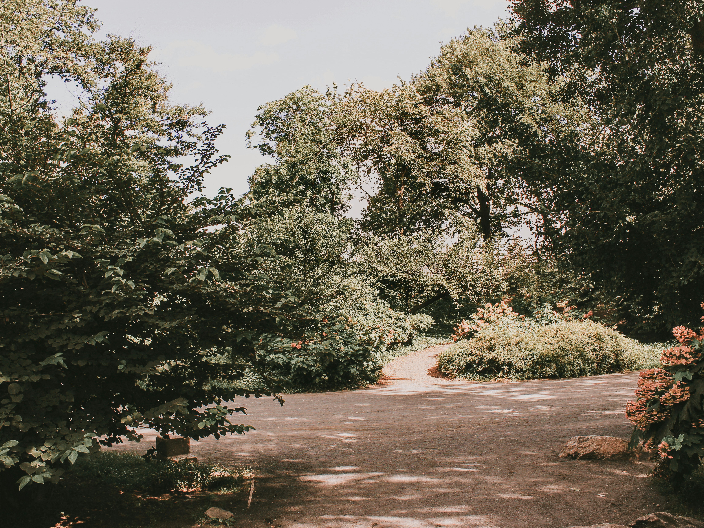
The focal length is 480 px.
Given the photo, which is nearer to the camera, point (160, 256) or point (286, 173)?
point (160, 256)

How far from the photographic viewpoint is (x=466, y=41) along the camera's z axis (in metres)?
23.9

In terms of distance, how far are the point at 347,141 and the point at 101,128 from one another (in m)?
22.3

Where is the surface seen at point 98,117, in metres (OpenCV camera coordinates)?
(-2.28, -1.32, 4.32)

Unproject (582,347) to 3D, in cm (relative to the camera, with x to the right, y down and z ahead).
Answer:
(579, 209, 1196)

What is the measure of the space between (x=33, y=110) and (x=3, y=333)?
2418mm

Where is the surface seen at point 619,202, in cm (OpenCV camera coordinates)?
(304, -70, 541)

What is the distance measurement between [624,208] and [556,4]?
4111 millimetres

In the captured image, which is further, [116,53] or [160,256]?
[116,53]

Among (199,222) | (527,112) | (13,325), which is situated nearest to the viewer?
(13,325)

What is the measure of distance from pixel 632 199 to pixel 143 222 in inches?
198

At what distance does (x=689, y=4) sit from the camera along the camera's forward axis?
5510mm

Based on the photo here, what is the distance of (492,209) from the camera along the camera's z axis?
26.5 m

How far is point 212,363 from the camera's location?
4086mm

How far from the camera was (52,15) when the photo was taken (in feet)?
67.1

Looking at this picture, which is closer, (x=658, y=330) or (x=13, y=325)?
(x=13, y=325)

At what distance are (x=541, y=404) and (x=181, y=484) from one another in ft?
20.5

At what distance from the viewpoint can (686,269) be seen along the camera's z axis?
4907mm

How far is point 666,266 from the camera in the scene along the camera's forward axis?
525 centimetres

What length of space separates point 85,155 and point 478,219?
24517mm

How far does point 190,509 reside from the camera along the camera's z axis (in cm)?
422

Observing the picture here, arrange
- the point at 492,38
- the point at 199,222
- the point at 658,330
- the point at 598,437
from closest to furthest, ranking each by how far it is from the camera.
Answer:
the point at 199,222
the point at 598,437
the point at 658,330
the point at 492,38

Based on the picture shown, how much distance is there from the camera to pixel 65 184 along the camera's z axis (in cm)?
347
